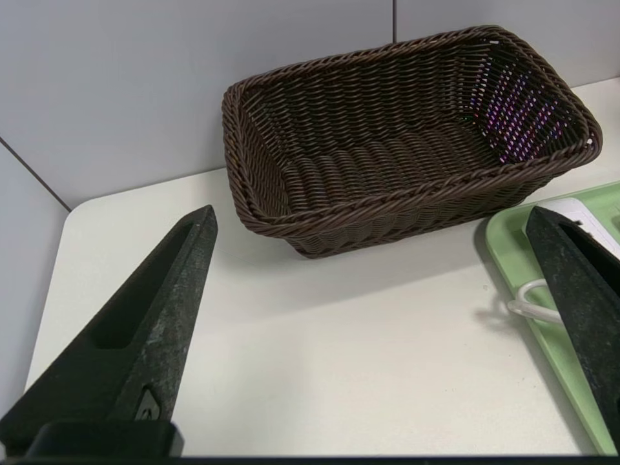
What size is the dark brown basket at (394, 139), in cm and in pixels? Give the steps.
Physical span ≈ 29.7 cm
Edge pixels: (229, 177), (580, 101)
Span in pixels = √((580 - 229)² + (177 - 101)²) = 359 px
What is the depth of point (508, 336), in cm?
33.5
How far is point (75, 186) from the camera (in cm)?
46.8
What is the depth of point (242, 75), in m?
0.411
